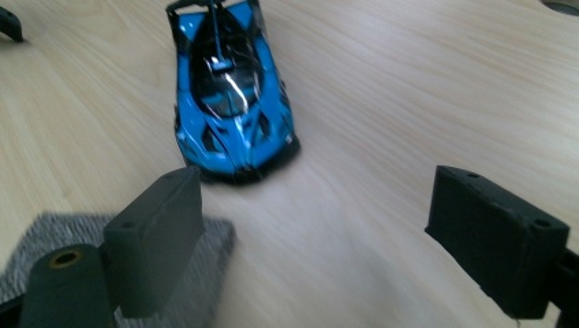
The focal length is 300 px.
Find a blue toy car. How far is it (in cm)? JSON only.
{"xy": [234, 119], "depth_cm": 16.6}
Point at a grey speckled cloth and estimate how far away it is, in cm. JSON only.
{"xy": [59, 230], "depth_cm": 16.3}
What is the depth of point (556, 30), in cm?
21.6
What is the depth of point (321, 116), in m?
0.191
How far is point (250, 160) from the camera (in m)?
0.161
